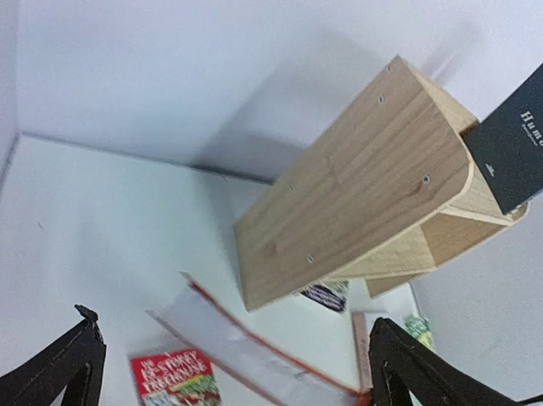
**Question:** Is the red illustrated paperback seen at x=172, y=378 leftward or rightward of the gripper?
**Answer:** Left.

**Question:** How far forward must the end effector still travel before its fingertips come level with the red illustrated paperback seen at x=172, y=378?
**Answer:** About 18.8cm.

